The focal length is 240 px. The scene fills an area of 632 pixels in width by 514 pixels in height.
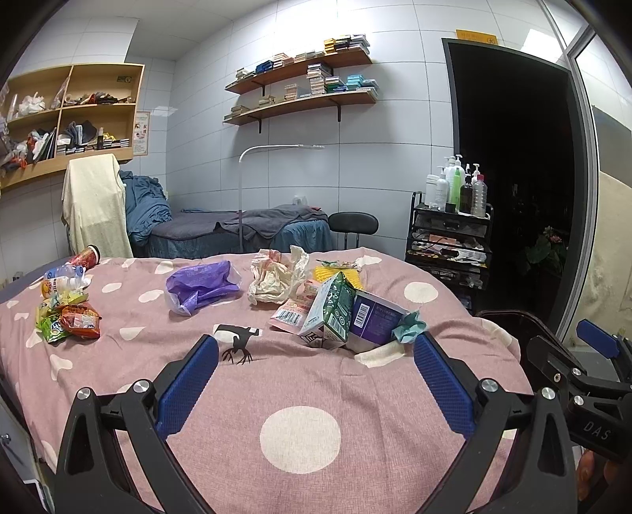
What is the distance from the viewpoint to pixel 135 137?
6.521 feet

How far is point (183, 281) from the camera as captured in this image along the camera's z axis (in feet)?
1.30

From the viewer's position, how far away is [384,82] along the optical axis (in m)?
1.17

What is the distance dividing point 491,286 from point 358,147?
2154 mm

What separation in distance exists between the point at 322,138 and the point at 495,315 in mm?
1487

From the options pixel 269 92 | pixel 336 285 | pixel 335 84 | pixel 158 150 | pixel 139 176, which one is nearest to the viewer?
pixel 336 285

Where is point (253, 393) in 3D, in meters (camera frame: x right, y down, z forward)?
(-0.065, 0.129, 0.215)

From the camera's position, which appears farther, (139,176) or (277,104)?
(139,176)

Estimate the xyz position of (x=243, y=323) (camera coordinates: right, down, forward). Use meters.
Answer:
(-0.114, 0.088, 0.355)

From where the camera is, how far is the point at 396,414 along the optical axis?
0.562ft

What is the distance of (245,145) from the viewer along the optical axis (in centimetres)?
181.3

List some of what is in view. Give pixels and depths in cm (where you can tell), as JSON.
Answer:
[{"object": "purple plastic bag", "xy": [199, 283], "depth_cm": 42.1}, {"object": "purple tub", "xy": [376, 322], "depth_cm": 31.5}, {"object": "pink polka-dot bed cover", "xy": [300, 430], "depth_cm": 17.1}, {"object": "red cup", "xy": [85, 257]}, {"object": "crumpled cream bag", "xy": [275, 275], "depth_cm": 42.2}, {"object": "green carton", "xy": [333, 305], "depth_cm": 30.7}]

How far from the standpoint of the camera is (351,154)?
1441 millimetres

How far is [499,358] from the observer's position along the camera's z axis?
22.3cm

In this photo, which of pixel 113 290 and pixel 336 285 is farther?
pixel 113 290

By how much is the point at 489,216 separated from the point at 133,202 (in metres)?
2.70

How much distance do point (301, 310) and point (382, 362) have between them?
143 millimetres

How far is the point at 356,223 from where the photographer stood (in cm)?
144.3
